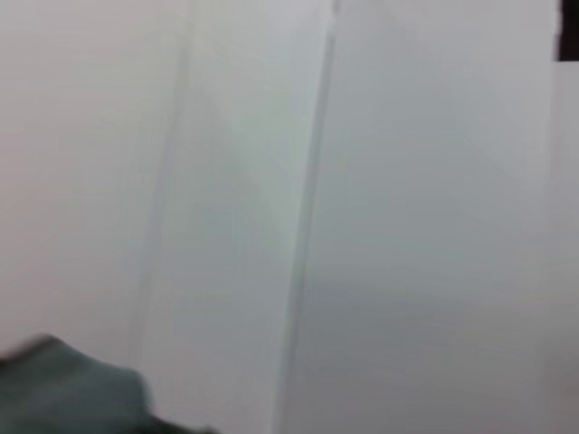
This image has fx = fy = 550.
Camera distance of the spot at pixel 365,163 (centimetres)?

96.0

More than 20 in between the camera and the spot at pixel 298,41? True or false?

True

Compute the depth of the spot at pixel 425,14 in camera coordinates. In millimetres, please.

1001

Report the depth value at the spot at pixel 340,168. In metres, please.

0.971

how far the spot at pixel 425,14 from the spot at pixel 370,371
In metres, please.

0.635

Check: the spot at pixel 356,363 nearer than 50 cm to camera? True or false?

False

